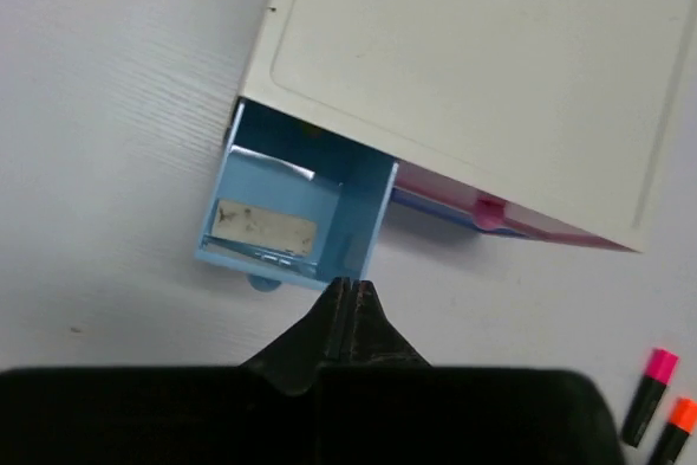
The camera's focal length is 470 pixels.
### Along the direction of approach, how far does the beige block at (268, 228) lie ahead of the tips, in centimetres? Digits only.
8.0

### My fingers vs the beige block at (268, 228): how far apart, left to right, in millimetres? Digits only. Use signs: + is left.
49

